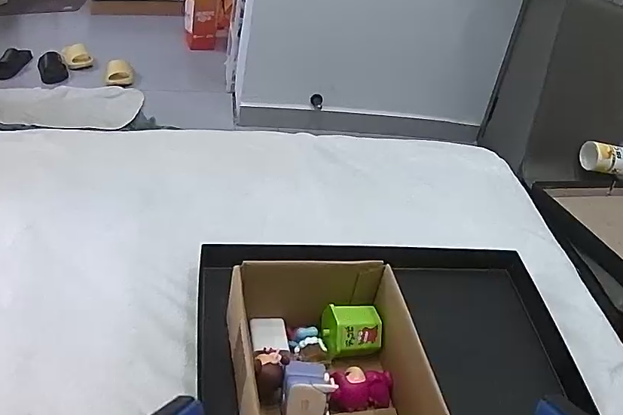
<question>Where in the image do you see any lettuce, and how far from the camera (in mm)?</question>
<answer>lettuce not found</answer>
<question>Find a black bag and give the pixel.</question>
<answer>no black bag in this image</answer>
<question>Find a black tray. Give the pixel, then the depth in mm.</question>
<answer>column 484, row 340, 647 mm</answer>
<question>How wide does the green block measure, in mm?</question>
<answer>61 mm</answer>
